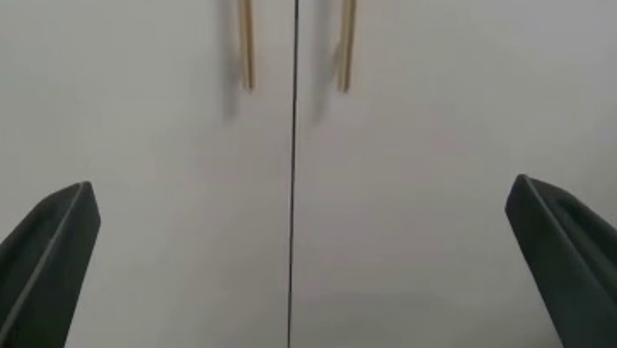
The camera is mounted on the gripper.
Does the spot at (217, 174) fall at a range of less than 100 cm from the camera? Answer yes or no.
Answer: Yes
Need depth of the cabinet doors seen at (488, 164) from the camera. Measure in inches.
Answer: Approximately 22.1 in.
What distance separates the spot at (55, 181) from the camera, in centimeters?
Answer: About 53.6 cm from the camera.
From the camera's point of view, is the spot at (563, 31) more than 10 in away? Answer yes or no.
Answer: Yes
